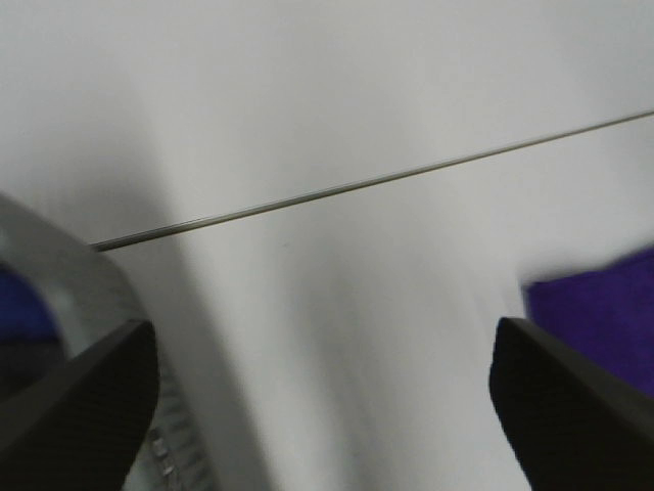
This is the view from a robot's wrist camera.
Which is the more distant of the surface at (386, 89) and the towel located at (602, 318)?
the surface at (386, 89)
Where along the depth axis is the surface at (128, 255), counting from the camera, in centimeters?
about 37.2 centimeters
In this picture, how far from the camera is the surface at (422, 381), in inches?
about 13.6 inches
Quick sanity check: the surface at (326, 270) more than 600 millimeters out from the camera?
nope
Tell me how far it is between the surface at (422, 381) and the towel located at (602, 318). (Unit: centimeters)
about 13.1 centimeters
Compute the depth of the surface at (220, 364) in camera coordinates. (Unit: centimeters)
about 35.1 centimeters
